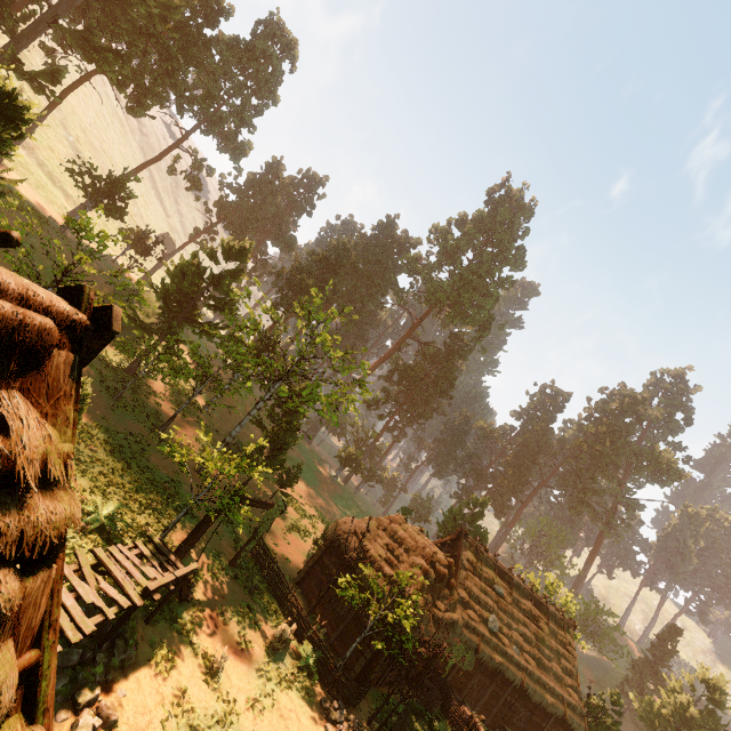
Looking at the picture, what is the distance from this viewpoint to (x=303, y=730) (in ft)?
39.9

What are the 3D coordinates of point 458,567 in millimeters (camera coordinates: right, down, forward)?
(6132, 13281, 24078)

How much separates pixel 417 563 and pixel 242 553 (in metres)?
8.68

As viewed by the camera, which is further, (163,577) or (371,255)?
(371,255)

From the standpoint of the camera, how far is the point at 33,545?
3.46 metres

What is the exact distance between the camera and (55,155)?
42.4 meters

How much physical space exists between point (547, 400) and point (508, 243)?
1109 inches

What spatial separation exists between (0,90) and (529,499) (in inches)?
2800

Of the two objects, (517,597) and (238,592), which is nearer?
(238,592)

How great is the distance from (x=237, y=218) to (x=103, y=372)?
33578 mm

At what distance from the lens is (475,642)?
851 inches

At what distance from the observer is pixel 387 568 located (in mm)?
18406

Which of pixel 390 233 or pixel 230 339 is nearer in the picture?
pixel 230 339

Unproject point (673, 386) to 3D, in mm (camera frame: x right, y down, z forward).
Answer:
(58479, 4014, 69438)

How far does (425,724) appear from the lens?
14.2 meters

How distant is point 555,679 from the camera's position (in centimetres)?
2420

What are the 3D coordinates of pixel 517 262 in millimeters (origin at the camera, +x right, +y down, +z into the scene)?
(24027, -16288, 57594)

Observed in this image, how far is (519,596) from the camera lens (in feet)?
85.7

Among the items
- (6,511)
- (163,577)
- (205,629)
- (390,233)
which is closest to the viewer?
(6,511)

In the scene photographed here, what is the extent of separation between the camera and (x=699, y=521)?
76188mm

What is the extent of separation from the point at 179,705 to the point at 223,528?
10.5 metres

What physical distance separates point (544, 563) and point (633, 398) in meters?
31.9

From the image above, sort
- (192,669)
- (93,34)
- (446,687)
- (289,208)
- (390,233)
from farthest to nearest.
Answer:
(390,233) → (289,208) → (93,34) → (446,687) → (192,669)
